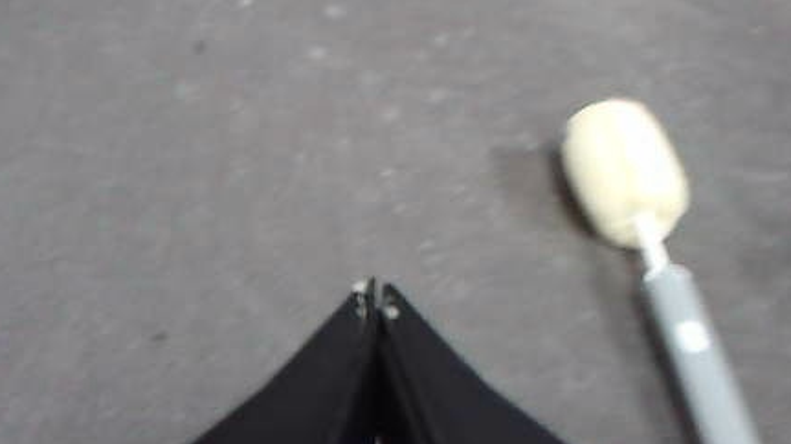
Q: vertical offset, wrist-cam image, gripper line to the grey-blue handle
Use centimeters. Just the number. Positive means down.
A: 14.0
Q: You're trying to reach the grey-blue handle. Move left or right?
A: right
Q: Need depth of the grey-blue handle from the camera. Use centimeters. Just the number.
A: 32.1
